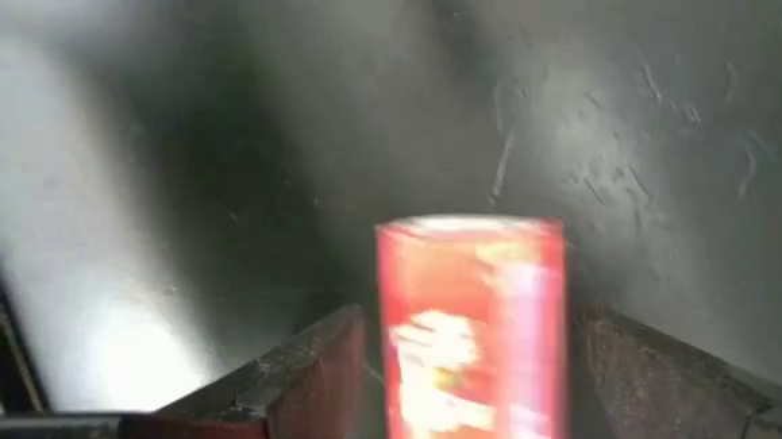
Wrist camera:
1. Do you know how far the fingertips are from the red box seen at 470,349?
0.8 centimeters
